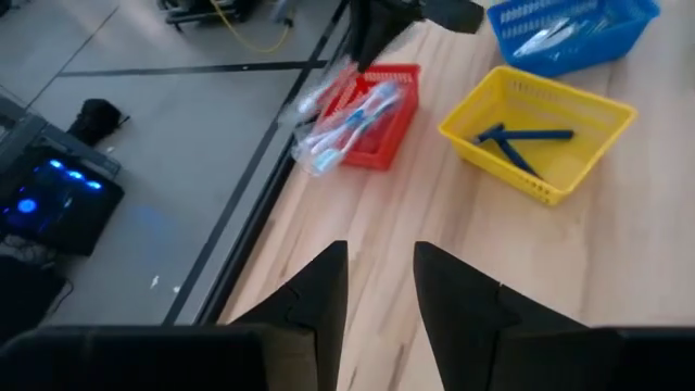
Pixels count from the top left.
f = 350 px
Input: How far to the left or right of where the gripper is pointing is the yellow tray at x=519, y=99?
A) 190 mm to the right
B) 190 mm to the left
Output: A
Input: Measured only along the gripper's pointing direction, how far away from the fingertips is the yellow tray at x=519, y=99?
A) 336 mm
B) 594 mm
C) 1052 mm
D) 1862 mm
Output: A
